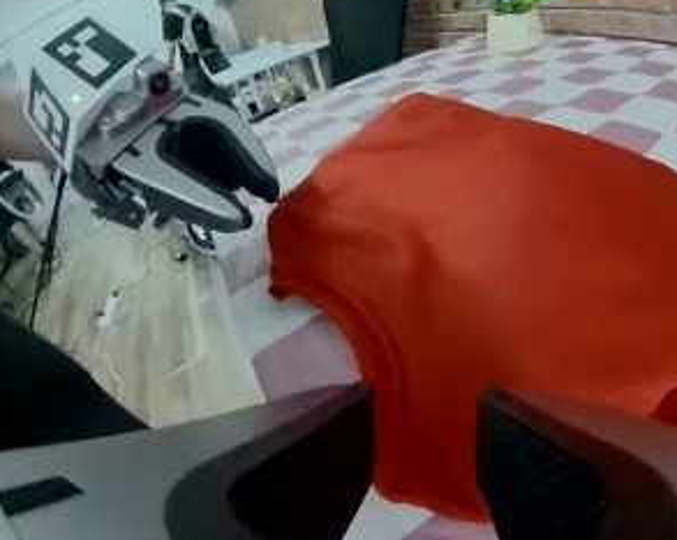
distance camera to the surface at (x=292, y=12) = 1.90 metres
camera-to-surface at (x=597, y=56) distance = 0.42 metres
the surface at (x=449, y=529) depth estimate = 0.13 metres
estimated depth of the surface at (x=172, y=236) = 2.27 metres
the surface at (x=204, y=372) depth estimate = 1.34 metres
